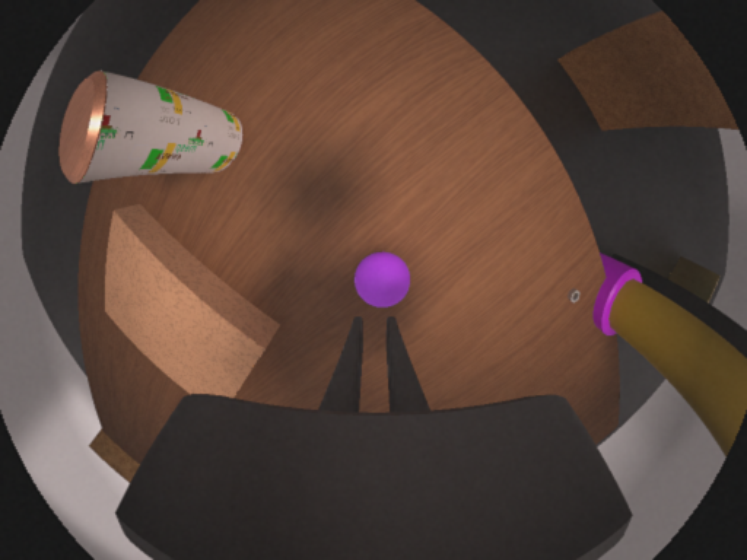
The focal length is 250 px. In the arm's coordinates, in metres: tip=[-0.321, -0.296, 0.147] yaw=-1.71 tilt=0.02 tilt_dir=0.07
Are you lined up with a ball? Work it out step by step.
Ball: at (382, 279)
Going straight down, the gripper lands at: (375, 288)
Error right in the image ≈ 0.005 m
Error up in the image ≈ 0.006 m
Image right, in the arm's axes = (cos(yaw), sin(yaw)) = (cos(-1.71), sin(-1.71)) = (-0.139, -0.990)
Image up, in the arm's axes = (-sin(yaw), cos(yaw)) = (0.990, -0.139)
Move = error right × image right + error up × image up = 0.005 × (-0.139, -0.990) + 0.006 × (0.990, -0.139) = (0.005, -0.006) m
Goal = tip + move = (-0.321, -0.296) + (0.005, -0.006) = (-0.316, -0.302) m
Distance to move = √(0.005² + (-0.006)²) = 0.008 m
Lined up (within 0.02 m)? 0.008 < 0.02, so yes
